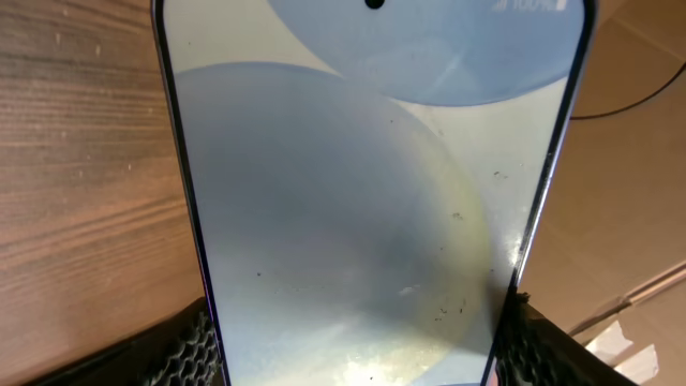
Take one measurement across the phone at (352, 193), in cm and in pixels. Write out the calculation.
Real span ≈ 7.6 cm
Edges: (187, 193), (545, 193)
Apparent span = 545 − 187 = 358 px
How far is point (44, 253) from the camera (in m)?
0.19
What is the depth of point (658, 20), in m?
0.64
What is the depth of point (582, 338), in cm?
79.5
